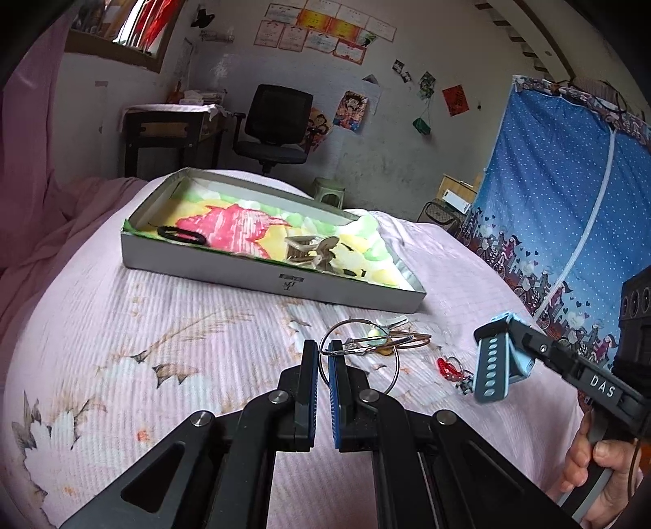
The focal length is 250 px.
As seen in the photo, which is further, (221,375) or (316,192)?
(316,192)

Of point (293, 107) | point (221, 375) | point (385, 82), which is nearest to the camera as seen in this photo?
point (221, 375)

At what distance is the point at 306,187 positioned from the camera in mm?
2221

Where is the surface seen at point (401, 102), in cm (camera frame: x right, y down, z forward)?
(77.3, -174.9, 185.7)

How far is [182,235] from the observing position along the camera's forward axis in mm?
242

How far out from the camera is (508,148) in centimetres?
99.8

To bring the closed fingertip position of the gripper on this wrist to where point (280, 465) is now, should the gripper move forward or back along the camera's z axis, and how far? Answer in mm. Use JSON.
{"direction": "back", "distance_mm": 24}

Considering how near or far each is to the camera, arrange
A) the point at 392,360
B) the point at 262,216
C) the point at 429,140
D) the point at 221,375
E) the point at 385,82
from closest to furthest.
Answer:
the point at 221,375 < the point at 392,360 < the point at 262,216 < the point at 385,82 < the point at 429,140

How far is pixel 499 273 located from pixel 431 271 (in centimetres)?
94.9

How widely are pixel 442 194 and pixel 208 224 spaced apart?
1.946 m

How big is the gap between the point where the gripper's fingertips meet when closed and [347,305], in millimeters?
150

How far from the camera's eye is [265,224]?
351mm

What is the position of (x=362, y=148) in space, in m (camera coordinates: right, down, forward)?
(0.392, -1.289, 2.114)

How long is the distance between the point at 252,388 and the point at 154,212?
24.5cm

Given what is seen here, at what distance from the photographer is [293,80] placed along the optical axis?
1.575m

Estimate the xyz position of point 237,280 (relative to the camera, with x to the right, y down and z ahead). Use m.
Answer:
(-0.076, -0.003, 0.218)

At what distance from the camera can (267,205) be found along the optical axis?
0.419 metres

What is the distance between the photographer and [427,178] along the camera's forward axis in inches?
96.26

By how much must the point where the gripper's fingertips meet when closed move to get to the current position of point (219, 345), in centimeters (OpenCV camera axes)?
(-7.0, 0.7, 2.7)

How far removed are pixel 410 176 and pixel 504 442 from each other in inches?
106.61

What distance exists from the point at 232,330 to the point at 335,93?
2.310 meters

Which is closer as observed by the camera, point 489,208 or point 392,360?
point 392,360

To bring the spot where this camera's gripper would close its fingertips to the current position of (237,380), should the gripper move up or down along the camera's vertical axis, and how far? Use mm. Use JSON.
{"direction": "down", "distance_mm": 25}

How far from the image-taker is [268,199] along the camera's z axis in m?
0.419

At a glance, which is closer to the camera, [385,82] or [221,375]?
[221,375]

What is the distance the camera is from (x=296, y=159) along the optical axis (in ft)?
4.931

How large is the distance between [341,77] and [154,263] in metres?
2.316
